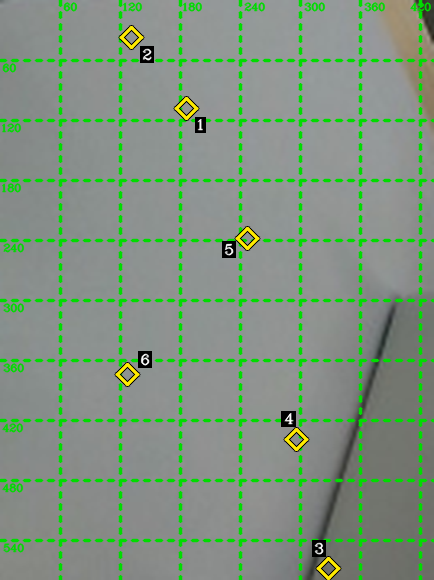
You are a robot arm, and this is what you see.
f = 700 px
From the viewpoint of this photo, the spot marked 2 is 10.4 inches away.
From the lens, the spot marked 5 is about 12.8 inches away.
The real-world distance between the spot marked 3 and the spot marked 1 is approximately 9.1 inches.
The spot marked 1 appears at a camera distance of 11.4 inches.
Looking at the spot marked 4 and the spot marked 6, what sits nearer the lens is the spot marked 6.
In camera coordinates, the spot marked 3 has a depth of 13.8 inches.
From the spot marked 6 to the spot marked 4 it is 5.0 inches.
